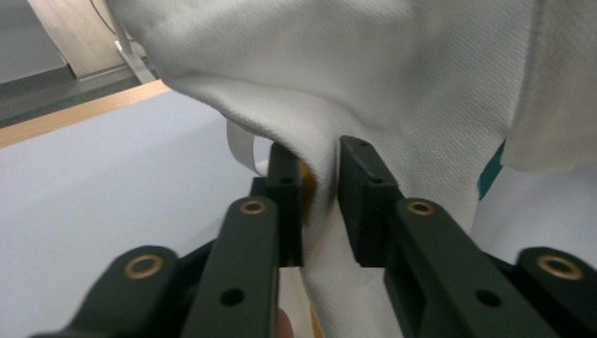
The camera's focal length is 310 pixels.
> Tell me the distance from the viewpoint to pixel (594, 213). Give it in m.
About 0.322 metres
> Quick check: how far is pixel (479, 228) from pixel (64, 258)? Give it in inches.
About 14.4 inches
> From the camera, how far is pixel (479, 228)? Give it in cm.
About 29.2 centimetres
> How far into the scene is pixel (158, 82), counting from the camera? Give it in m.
About 0.421 metres
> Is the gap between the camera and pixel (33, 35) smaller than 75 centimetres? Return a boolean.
False
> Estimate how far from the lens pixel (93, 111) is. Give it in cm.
About 37.2 centimetres
